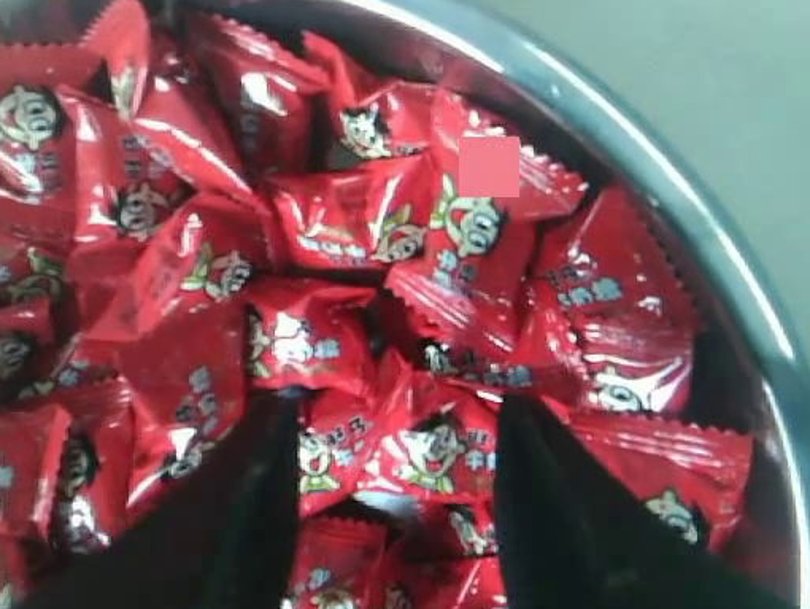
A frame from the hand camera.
Q: What's the horizontal offset of the red candies at x=296, y=234 from the tool tip in this view?
A: left: 2 centimeters
B: right: 2 centimeters
A: A: left: 2 centimeters
Q: In this camera frame, is the red candies at x=296, y=234 above or below where the gripper is pointing, i.e. should it move up or down?
A: up
B: down
A: A: up
